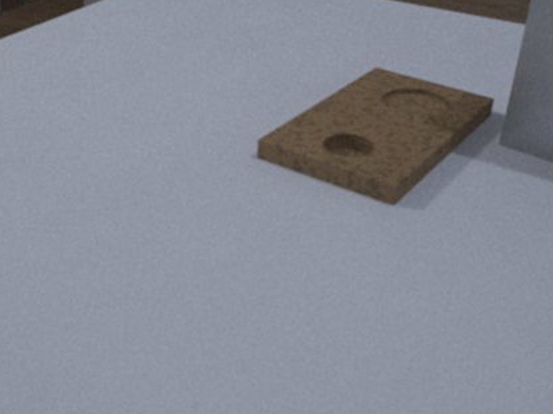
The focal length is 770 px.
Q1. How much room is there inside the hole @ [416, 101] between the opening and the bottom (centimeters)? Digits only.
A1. 0.3

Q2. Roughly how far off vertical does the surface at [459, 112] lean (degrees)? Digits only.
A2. 90

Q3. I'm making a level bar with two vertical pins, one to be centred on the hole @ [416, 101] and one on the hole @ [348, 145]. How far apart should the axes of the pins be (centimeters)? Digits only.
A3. 7.0

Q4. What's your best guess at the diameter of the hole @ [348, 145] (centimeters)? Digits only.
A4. 2.5

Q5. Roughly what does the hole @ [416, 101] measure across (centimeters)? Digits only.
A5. 3.7

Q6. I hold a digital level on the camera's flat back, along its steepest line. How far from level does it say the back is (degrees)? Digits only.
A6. 59

